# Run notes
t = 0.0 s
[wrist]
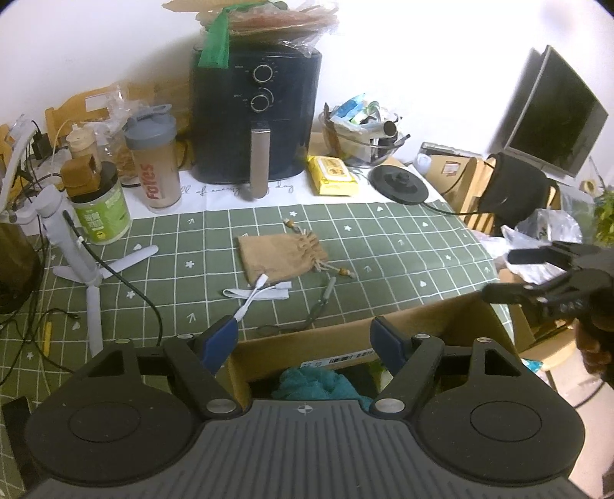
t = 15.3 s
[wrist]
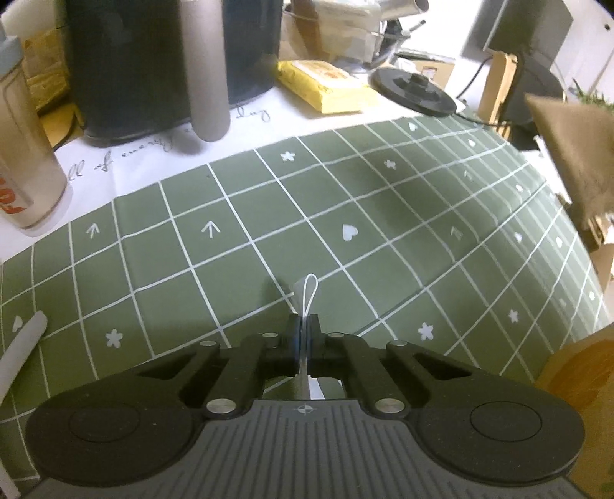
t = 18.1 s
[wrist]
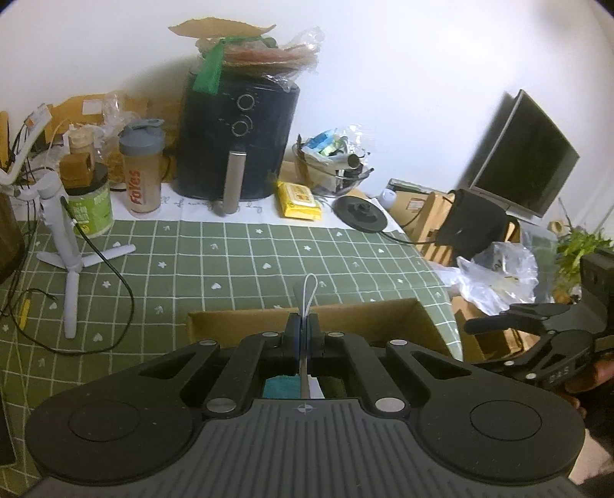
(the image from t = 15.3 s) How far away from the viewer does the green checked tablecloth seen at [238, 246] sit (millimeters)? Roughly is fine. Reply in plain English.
Looks like 207 mm.
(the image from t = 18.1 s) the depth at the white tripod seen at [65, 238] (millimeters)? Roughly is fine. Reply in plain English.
The depth is 310 mm.
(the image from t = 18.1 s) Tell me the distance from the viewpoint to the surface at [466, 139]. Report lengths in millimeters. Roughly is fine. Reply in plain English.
It's 1068 mm away.
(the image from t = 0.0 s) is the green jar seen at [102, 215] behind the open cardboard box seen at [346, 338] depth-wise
yep
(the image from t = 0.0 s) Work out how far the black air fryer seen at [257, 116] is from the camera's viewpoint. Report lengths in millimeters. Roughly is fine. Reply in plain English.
Looks like 455 mm.
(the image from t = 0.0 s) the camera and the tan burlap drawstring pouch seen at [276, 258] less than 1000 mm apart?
yep
